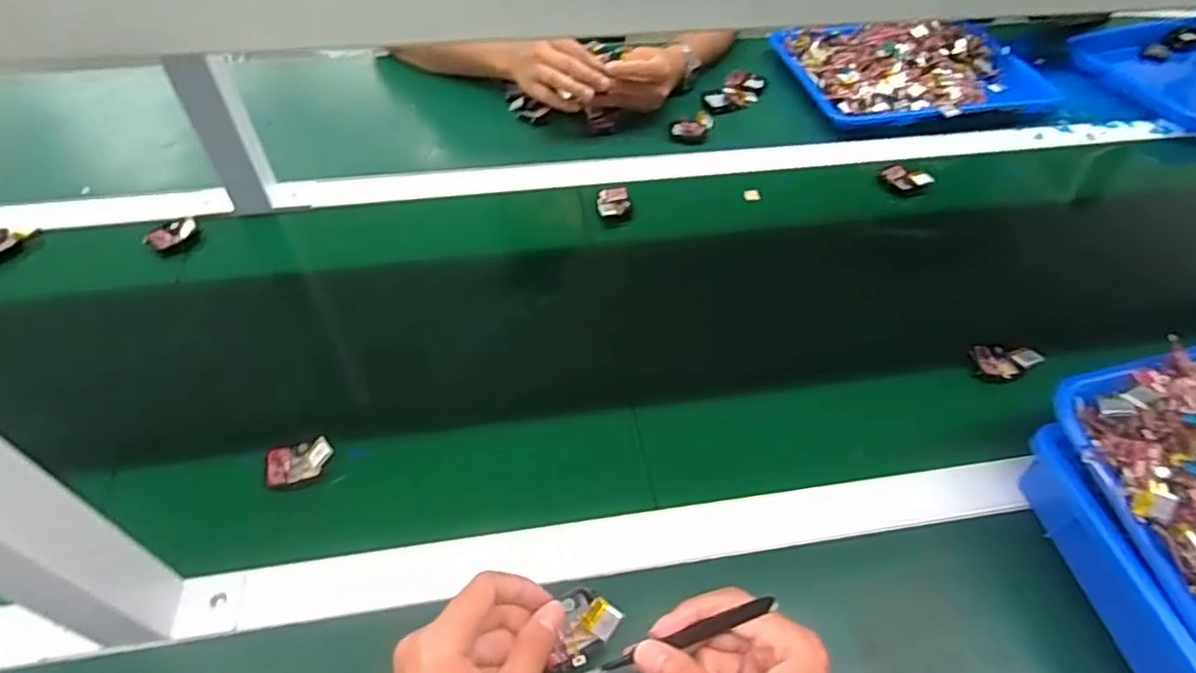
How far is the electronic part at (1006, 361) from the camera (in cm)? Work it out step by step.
Edge pixels: (969, 357), (1044, 360)
Real size ≈ 6.8 cm
Apparent size = sqrt((1044 - 969)^2 + (360 - 357)^2) = 75 px
Focal length ≈ 650 px
Depth = focal length * real size / apparent size = 650 * 6.8 / 75 = 58.9 cm
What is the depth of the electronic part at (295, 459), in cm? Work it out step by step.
Edge pixels: (265, 471), (334, 452)
Real size ≈ 5.5 cm
Apparent size = sqrt((334 - 265)^2 + (471 - 452)^2) = 72 px
Depth = focal length * real size / apparent size = 650 * 5.5 / 72 = 49.7 cm
